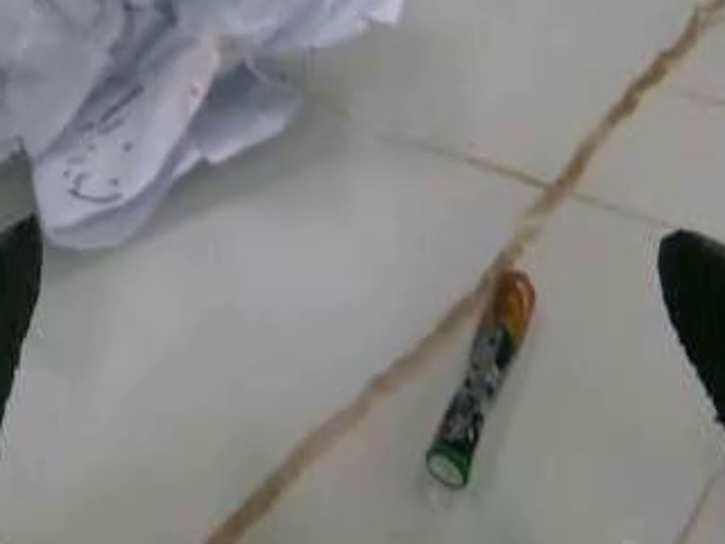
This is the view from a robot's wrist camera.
[request] Please estimate how far the spot at <100, 282> lies from the small battery at <479, 377>. Tell me briefly.
[reply] Close to 10.0cm.
[request] What's the distance to the small battery at <479, 377> from the camera position? Tell me briefly.
[reply] Maybe 17.0cm.
[request] If you stretched a string from the spot at <637, 325> straight to the spot at <216, 459>, how long would it be? Tell me briefly.
[reply] That's roughly 10.2cm.
[request] Find the distance between the spot at <637, 325> and the camera. Tell me briefly.
[reply] The spot at <637, 325> sits about 18.3cm away.
[request] How far away from the viewer does the spot at <7, 19> sit? Tell me briefly.
[reply] The spot at <7, 19> sits about 17.4cm away.
